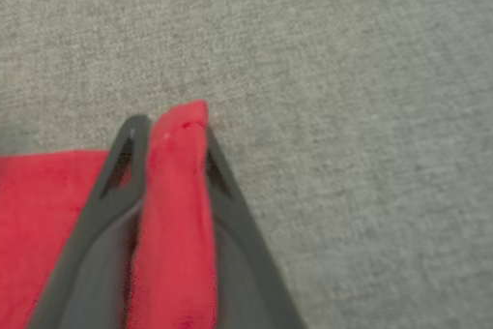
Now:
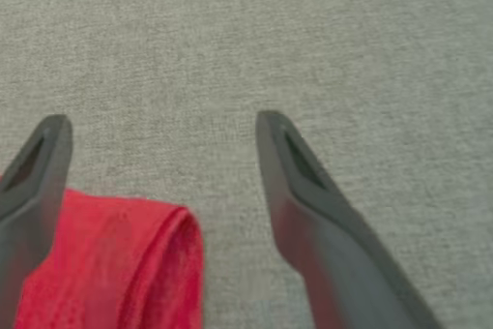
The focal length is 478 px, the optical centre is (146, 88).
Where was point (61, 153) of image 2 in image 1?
moved
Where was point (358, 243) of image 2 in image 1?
on the gripper
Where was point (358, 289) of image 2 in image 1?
on the gripper
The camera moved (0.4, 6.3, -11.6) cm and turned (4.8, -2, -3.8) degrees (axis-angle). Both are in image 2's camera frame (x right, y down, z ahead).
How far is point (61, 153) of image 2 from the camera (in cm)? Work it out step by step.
Same point in image 1: it moved, so can't triangulate
Estimated depth ≈ 9.9 cm
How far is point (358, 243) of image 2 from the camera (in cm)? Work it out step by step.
Same point in image 1: it moves with the camera, so can't triangulate
Estimated depth ≈ 7.3 cm
